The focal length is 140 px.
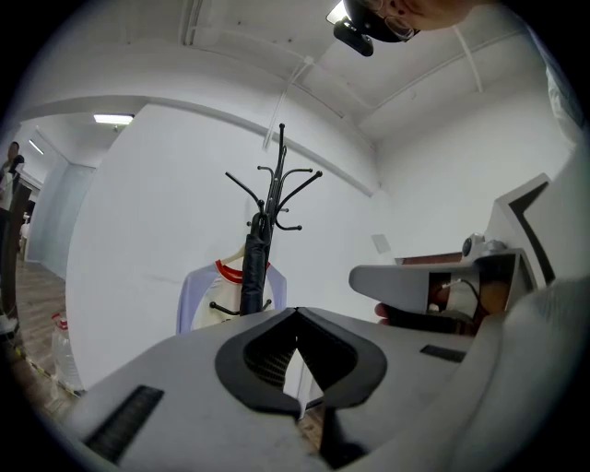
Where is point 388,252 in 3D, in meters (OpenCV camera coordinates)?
(1.009, 0.181, 1.346)

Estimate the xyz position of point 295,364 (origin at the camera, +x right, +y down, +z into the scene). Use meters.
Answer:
(-0.002, 0.849, 0.718)

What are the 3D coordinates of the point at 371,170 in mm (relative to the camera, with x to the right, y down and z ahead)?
(992, -864, 1605)

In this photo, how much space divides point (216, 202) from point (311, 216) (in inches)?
25.68

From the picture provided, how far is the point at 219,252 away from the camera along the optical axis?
68.0cm

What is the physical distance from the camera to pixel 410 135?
131.7cm

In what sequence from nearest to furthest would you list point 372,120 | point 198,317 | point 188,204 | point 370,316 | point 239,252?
point 198,317, point 239,252, point 188,204, point 370,316, point 372,120

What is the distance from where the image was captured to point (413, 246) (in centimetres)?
114.3

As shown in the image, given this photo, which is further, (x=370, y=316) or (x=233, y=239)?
(x=370, y=316)

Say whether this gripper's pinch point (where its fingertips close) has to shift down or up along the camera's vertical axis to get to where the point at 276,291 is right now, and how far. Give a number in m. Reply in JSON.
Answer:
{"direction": "down", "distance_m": 0.206}

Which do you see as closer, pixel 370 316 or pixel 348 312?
pixel 348 312

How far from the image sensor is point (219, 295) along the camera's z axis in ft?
1.351

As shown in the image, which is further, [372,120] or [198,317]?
[372,120]

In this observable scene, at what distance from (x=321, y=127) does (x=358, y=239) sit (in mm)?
1249

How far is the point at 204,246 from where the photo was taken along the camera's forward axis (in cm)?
64.6

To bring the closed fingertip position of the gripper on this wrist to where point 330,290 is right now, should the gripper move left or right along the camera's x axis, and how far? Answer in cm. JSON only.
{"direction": "right", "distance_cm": 25.1}

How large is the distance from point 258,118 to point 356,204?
3.980 feet

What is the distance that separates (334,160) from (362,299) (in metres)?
1.342

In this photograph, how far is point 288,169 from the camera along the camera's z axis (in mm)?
1020

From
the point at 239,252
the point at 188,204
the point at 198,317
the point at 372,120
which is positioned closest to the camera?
the point at 198,317

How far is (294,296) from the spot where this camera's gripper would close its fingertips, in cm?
79.6

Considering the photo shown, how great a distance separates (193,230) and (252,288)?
1.689 feet

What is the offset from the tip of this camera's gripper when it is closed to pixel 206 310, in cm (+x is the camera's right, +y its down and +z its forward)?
(-29.3, 18.7, 26.0)

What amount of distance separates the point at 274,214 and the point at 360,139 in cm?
205.9

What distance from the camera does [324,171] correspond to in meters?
1.223

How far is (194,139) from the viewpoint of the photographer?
27.59 inches

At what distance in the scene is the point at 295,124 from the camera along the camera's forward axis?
1096 mm
